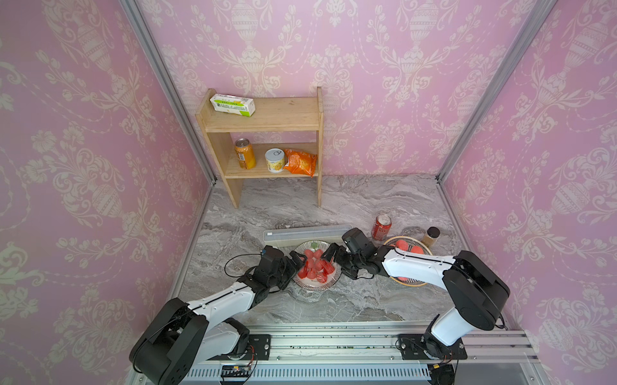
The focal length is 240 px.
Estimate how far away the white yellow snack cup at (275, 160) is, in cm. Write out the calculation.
True span ≈ 10.3 cm
Edge pixels: (275, 147), (275, 173)
Apparent span = 173 - 147 = 26 px
Distance from the camera = focal length · true span / apparent span = 240 · 10.3 / 26 = 95.1 cm
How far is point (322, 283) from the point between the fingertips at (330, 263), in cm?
7.8
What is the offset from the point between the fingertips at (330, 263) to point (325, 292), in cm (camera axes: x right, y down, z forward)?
-2.1, 9.5, -2.9
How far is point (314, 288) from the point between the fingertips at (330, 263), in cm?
10.8
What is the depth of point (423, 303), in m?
0.841
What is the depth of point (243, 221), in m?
1.064
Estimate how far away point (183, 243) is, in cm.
101.1
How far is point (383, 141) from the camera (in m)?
1.100
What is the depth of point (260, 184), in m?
1.211
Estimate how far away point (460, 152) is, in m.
1.108
